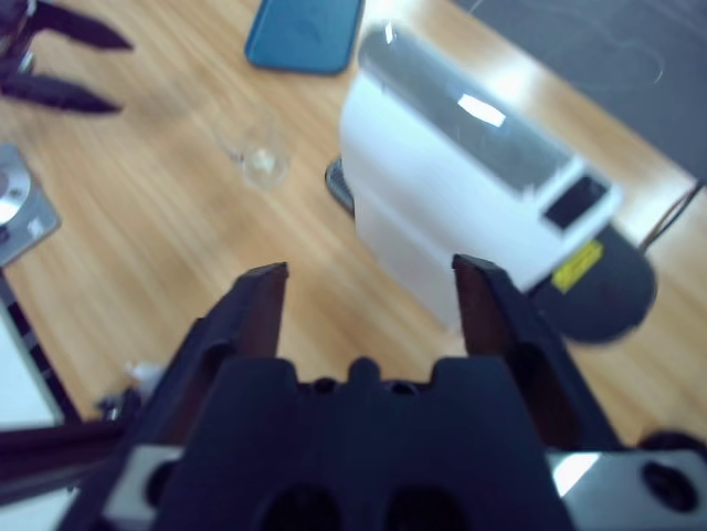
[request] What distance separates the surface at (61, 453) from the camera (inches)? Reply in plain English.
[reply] I'd estimate 9.0 inches.
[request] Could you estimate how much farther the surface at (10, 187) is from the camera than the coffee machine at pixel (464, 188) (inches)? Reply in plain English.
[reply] Looks like 8.7 inches.
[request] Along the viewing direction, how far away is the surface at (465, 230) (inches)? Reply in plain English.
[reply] It's 9.0 inches away.
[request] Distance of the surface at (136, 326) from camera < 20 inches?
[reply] Yes
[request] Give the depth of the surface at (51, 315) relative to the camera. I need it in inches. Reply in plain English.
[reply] Its depth is about 15.6 inches.
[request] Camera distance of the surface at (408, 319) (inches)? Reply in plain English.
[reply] 15.5 inches, roughly.
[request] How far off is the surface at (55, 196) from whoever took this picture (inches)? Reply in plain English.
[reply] Roughly 17.6 inches from the viewpoint.
